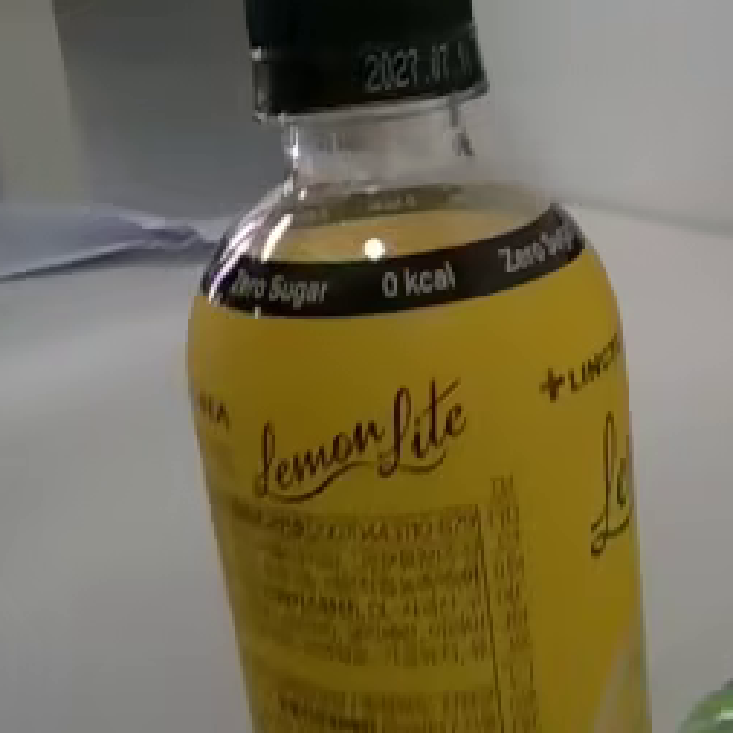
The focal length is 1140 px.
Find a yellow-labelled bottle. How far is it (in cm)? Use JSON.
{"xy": [412, 430], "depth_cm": 13.7}
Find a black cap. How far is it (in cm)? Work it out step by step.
Pixel: (380, 18)
Endpoints: (250, 33), (469, 8)
Apparent span = √((469 − 250)² + (33 − 8)²) = 220 px
Physical span ≈ 2.8 cm
Distance from the camera = focal length × physical span ÷ apparent span = 1140 × 2.8 ÷ 220 = 14.5 cm
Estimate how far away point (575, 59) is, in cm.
82.4
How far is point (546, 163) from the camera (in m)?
0.88
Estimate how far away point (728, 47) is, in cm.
71.1
